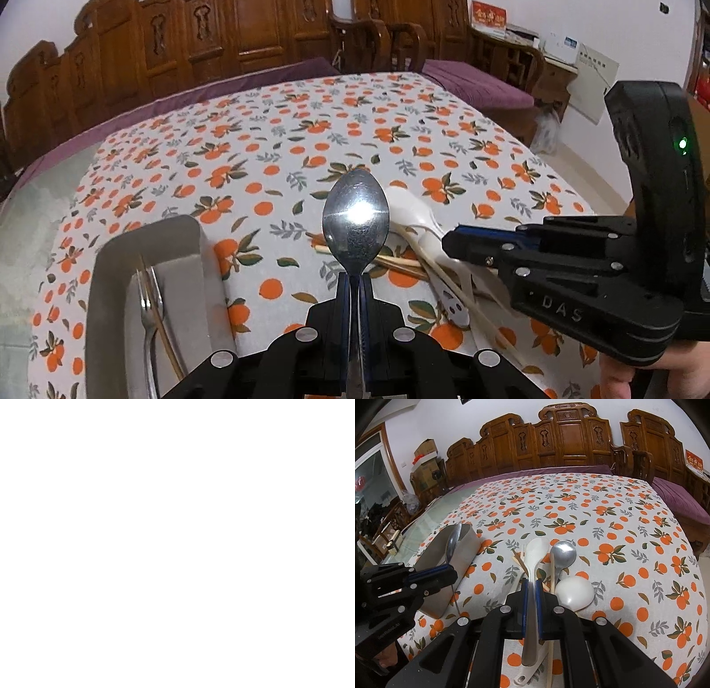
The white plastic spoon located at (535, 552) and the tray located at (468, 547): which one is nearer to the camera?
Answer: The white plastic spoon.
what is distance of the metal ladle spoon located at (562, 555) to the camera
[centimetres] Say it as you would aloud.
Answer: Twenty-one centimetres.
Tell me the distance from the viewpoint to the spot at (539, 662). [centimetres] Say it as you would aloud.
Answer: Twelve centimetres.
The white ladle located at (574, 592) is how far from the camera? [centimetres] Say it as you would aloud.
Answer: Sixteen centimetres.
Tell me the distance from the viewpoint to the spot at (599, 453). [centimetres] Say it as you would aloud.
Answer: Eighty-three centimetres.
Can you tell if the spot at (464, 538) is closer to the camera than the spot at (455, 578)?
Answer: No.
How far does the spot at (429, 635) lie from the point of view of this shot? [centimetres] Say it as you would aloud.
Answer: Sixteen centimetres.
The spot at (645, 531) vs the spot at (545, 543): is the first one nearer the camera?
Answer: No.
